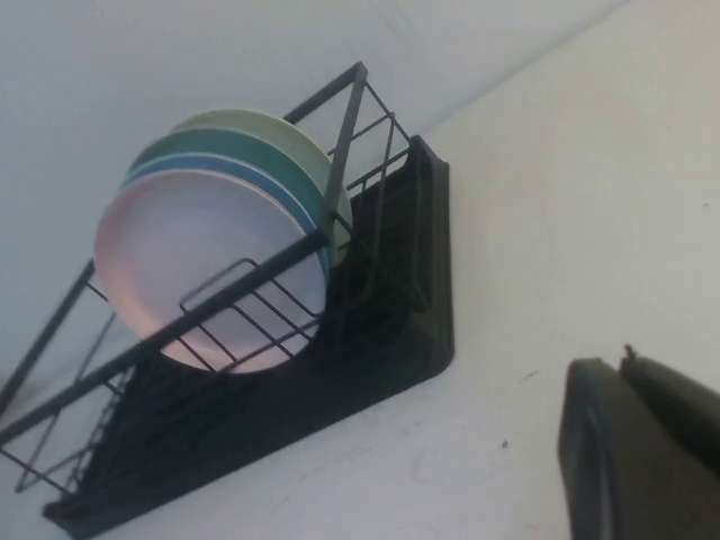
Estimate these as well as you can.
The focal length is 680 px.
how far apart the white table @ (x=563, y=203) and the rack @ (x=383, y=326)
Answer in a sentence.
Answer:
From the white table @ (x=563, y=203) to the rack @ (x=383, y=326) it is 167 mm.
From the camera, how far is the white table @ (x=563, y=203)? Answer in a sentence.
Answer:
The picture puts the white table @ (x=563, y=203) at a depth of 500 mm.
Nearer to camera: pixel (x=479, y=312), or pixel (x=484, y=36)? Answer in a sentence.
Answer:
Pixel (x=479, y=312) and pixel (x=484, y=36) differ in depth, and the closer of them is pixel (x=479, y=312).
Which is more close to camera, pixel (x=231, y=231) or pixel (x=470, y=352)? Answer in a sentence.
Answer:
Between pixel (x=231, y=231) and pixel (x=470, y=352), the one that comes first in depth is pixel (x=470, y=352).
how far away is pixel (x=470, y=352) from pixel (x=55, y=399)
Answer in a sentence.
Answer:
Pixel (x=55, y=399) and pixel (x=470, y=352) sit about 315 mm from each other.
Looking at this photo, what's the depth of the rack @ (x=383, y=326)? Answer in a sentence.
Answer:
The camera sees the rack @ (x=383, y=326) at a depth of 454 mm.
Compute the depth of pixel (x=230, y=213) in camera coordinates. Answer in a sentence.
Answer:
Relative to the camera, pixel (x=230, y=213) sits at a depth of 507 mm.
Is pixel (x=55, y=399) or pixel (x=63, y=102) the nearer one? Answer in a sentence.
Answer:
Between pixel (x=63, y=102) and pixel (x=55, y=399), the nearer to the camera turns out to be pixel (x=55, y=399).
